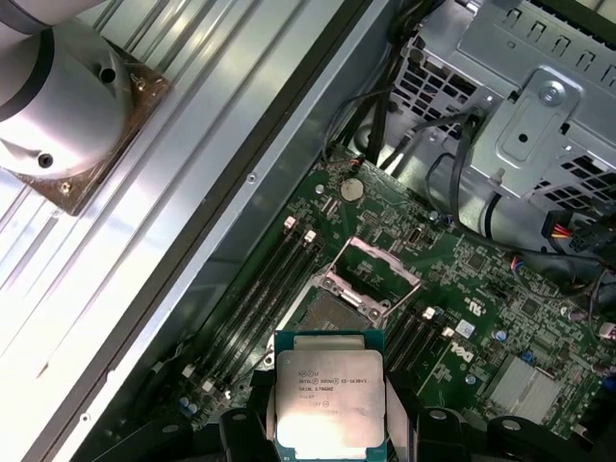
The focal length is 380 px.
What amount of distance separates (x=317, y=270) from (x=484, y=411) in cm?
18.2

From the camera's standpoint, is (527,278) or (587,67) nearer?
(587,67)

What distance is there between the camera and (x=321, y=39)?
0.192 m

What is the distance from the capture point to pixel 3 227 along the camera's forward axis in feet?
1.174

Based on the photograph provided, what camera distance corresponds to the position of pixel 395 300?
1.065 feet

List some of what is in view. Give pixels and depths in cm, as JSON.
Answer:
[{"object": "perforated metal cage", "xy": [539, 105], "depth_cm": 25.2}, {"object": "green circuit board", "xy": [481, 317], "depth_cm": 32.2}]

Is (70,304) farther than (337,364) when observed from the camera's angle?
Yes

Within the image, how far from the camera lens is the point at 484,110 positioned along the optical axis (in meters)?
0.275

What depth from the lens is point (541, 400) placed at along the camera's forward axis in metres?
0.307

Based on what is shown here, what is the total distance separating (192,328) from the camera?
12.66 inches

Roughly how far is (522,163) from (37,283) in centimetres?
41.8

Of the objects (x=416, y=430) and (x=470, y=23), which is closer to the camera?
(x=416, y=430)

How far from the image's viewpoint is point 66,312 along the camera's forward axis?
34.8 cm

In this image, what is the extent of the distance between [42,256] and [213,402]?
210 mm

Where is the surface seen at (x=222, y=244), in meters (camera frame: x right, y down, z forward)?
(-0.053, 0.006, 0.238)

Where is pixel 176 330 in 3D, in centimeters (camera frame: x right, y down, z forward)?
(-9.5, 6.9, 27.5)

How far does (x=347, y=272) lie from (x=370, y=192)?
0.072 meters

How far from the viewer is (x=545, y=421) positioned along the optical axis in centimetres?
31.2
